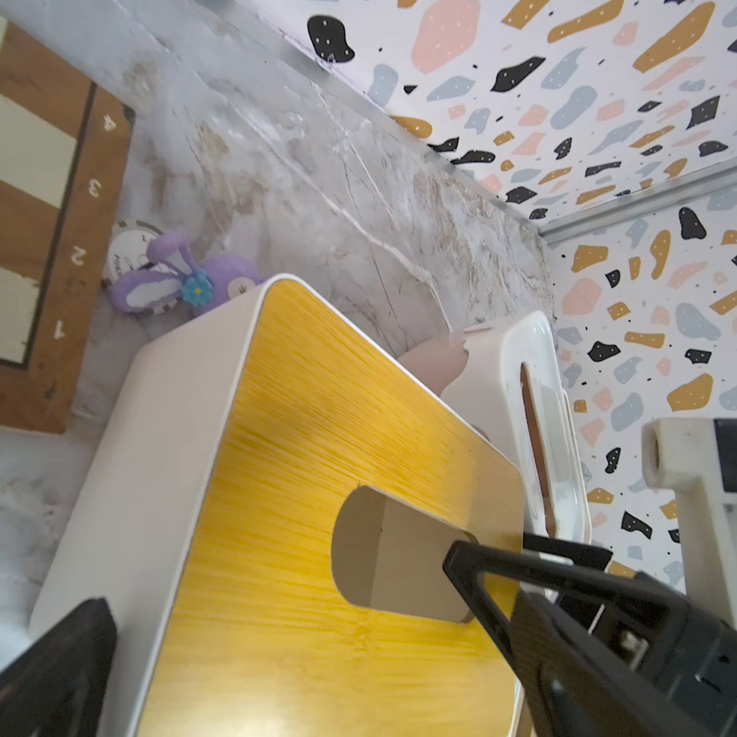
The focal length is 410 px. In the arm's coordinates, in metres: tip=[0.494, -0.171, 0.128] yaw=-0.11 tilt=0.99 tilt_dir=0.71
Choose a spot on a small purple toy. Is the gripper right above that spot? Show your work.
Small purple toy: at (148, 290)
Where the gripper would land: (276, 604)
Error right in the image ≈ -0.008 m
Error up in the image ≈ 0.099 m
Image right, in the arm's axes = (cos(yaw), sin(yaw)) = (cos(-0.11), sin(-0.11)) = (0.994, -0.110)
Image up, in the arm's axes = (-sin(yaw), cos(yaw)) = (0.110, 0.994)
Move = error right * image right + error up * image up = -0.008 * (0.994, -0.110) + 0.099 * (0.110, 0.994) = (0.003, 0.099) m
New position = tip + move = (0.494, -0.171) + (0.003, 0.099) = (0.497, -0.072) m
Distance to move = sqrt(0.003^2 + 0.099^2) = 0.099 m
Lined up (within 0.02 m)? 0.099 >= 0.02, so no
